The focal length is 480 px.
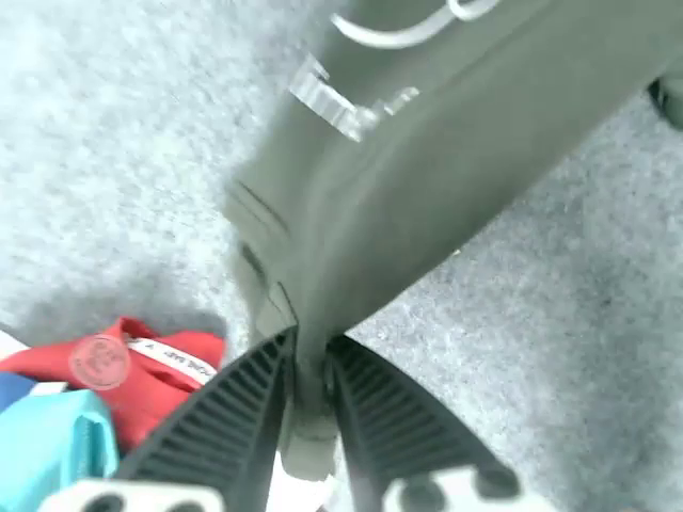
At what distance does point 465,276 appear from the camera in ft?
0.790

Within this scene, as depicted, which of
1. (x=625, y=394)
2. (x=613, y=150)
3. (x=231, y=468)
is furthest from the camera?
(x=625, y=394)

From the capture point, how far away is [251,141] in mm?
244

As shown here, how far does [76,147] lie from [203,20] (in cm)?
9.7

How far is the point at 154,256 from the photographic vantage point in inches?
10.47

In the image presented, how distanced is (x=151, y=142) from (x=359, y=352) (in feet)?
0.625

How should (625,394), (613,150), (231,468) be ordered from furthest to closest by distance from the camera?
(625,394) > (613,150) > (231,468)

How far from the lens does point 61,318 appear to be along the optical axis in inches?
11.18

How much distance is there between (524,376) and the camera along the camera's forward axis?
246 millimetres

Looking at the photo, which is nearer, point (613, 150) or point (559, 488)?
point (613, 150)

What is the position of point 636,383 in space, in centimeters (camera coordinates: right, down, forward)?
(14.6, 6.2, 23.7)

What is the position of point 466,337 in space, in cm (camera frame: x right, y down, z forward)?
(6.5, 4.1, 24.7)

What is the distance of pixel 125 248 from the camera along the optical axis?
26.7 centimetres

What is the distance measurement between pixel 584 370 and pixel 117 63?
282 millimetres

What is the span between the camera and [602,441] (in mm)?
245

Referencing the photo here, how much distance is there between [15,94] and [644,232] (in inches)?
12.84

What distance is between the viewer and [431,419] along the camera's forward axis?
0.300 feet

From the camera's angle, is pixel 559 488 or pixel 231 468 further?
pixel 559 488

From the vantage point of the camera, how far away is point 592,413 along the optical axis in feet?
0.799

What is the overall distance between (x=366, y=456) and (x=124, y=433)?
179 millimetres

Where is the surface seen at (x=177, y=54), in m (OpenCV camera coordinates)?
(-0.081, -0.101, 0.241)

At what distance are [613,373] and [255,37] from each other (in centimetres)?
24.0

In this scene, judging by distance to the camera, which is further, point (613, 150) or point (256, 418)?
point (613, 150)
